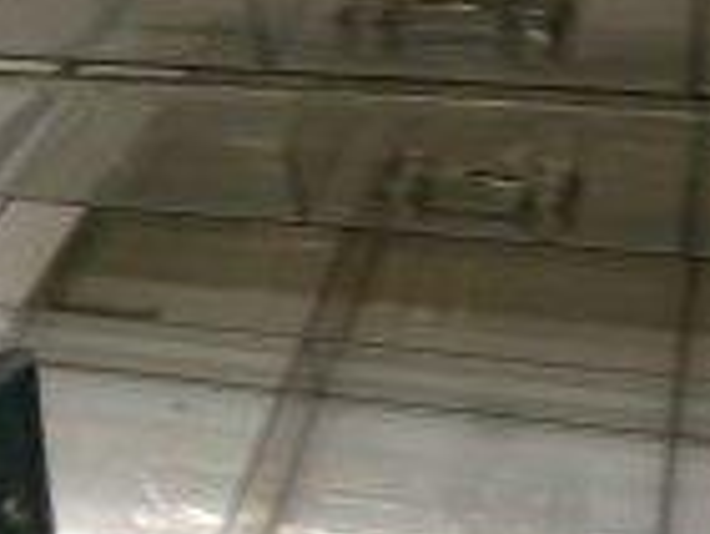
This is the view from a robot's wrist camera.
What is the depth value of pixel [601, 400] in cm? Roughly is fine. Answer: approx. 22 centimetres
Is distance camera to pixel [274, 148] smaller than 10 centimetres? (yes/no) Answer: no
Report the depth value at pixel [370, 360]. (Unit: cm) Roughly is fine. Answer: approx. 23 centimetres
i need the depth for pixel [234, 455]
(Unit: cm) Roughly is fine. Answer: approx. 22 centimetres
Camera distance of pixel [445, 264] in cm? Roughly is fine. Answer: approx. 25 centimetres
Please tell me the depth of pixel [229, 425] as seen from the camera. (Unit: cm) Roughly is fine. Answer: approx. 23 centimetres
